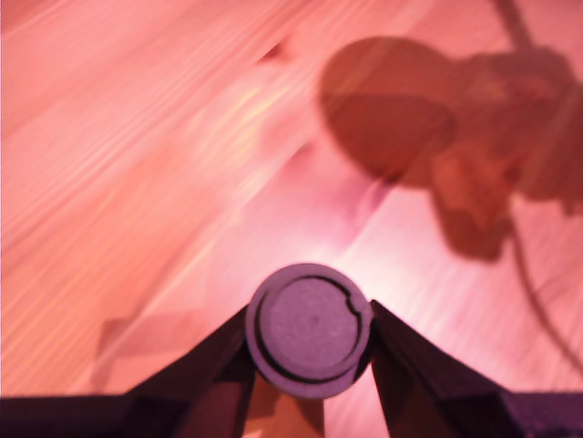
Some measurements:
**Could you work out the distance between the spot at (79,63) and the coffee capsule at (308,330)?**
About 6.8in.

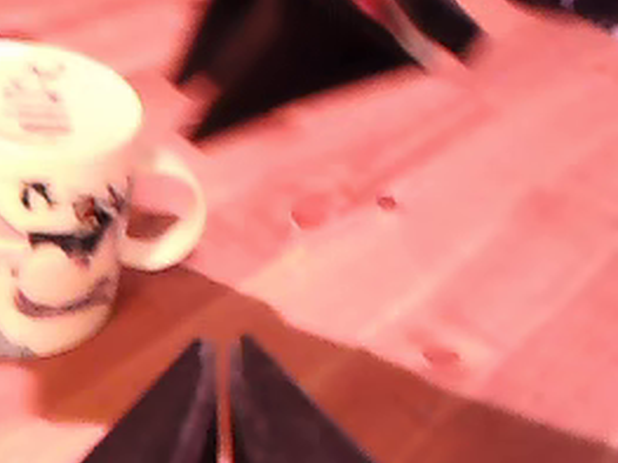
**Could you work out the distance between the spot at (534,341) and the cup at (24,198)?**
About 9.2in.

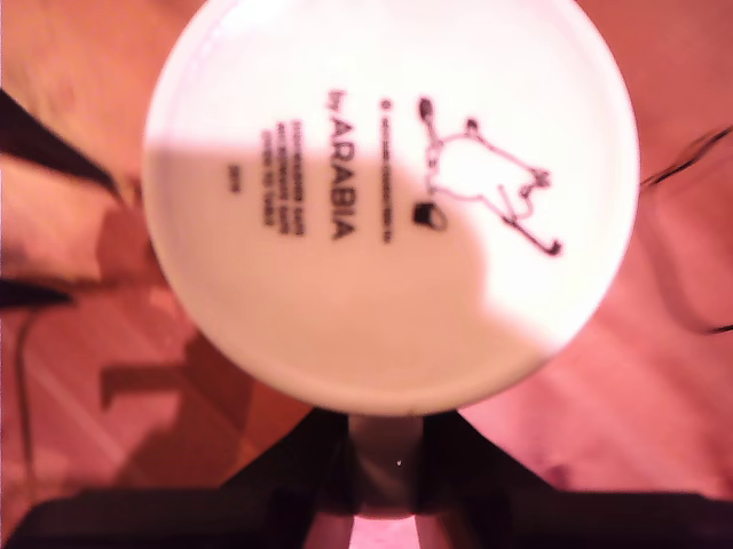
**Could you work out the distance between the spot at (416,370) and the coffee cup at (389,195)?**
About 1.0in.

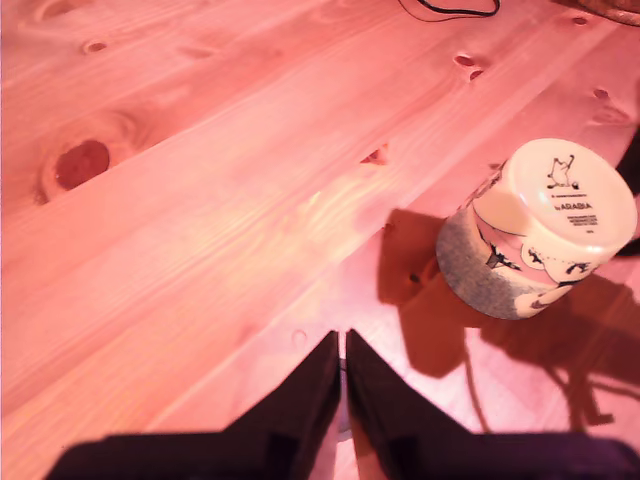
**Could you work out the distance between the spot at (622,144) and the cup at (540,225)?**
About 9.2in.

